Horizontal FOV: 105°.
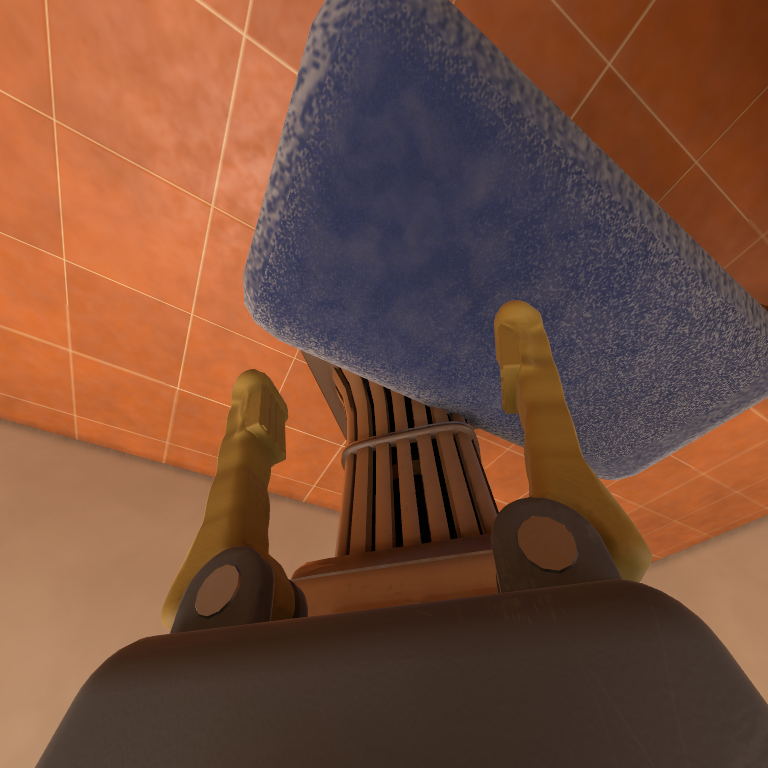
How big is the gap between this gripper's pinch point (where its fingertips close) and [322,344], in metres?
0.331

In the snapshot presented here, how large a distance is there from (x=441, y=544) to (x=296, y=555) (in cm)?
108.1

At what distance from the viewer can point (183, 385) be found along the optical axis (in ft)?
3.190

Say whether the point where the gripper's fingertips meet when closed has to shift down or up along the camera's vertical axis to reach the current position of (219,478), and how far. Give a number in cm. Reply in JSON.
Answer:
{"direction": "down", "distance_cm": 3.9}

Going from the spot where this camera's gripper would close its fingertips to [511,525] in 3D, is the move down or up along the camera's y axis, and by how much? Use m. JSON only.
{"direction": "down", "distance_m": 0.036}

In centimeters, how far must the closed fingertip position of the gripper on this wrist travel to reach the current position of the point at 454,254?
29.3

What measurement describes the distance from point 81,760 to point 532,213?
447 mm

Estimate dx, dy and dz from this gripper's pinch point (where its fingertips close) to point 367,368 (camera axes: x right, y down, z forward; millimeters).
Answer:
(-26, -16, 344)

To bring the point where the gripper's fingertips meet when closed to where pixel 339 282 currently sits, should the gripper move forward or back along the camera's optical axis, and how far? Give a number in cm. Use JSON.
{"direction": "forward", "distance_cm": 25.1}

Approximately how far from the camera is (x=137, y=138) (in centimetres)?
60.0

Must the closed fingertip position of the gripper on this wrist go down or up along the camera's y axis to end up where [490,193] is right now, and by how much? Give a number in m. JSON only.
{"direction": "up", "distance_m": 0.205}

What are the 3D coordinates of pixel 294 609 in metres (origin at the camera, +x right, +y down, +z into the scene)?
(-0.021, 0.053, 0.069)

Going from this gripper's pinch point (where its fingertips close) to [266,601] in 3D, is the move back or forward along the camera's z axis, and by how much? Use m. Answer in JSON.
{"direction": "back", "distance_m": 0.077}

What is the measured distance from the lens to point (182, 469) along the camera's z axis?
122.2 cm

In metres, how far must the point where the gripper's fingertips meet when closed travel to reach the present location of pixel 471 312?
0.320

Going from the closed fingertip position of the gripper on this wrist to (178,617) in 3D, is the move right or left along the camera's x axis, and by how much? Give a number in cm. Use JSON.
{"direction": "left", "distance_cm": 3.9}

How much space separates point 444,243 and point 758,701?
0.392 m

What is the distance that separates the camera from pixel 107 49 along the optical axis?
52.7 centimetres

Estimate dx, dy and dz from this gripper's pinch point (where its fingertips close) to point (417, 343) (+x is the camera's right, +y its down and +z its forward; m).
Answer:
(0.052, -0.051, 0.307)

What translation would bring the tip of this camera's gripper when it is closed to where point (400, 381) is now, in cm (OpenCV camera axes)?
(2.9, 0.6, 35.9)
